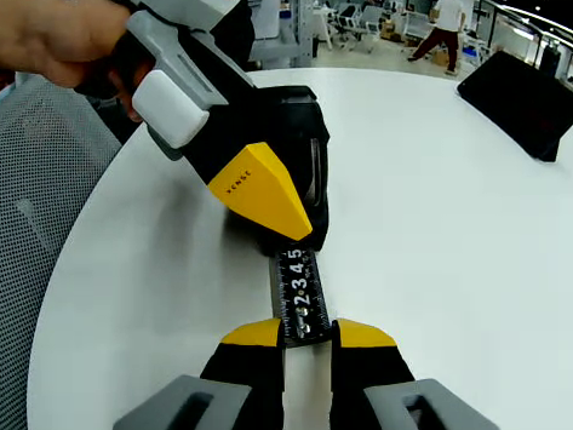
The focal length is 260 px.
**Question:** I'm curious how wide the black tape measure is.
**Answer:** 0.8 inches

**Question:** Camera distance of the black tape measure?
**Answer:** 5.4 inches

